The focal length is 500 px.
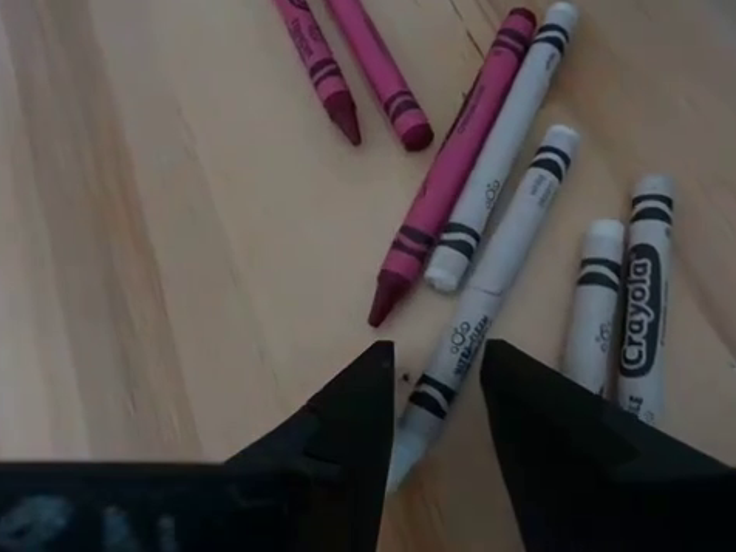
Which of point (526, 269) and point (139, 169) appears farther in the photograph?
point (139, 169)

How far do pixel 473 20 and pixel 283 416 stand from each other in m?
0.096

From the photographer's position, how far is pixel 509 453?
89 millimetres

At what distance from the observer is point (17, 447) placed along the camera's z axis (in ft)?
0.348

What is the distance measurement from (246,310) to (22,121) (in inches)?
3.12

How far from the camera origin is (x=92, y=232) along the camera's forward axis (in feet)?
0.384

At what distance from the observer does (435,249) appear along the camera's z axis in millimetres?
97

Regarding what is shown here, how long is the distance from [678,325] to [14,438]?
13.2 centimetres

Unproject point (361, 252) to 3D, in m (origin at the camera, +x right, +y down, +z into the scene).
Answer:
(-0.001, -0.005, 0.100)

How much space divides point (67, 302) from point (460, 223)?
0.284 feet

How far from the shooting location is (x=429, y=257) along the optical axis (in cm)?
9.8

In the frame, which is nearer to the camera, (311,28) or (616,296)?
(616,296)

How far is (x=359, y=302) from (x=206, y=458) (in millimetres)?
42

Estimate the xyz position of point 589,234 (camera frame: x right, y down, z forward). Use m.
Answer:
(0.041, -0.008, 0.091)

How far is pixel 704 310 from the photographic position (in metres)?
0.086

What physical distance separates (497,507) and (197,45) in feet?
0.407

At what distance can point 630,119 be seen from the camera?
0.322ft

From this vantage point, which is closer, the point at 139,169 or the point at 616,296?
the point at 616,296

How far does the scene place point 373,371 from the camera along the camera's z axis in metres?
0.086

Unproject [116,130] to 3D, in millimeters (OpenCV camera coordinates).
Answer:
(-60, -35, 123)

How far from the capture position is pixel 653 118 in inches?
3.85
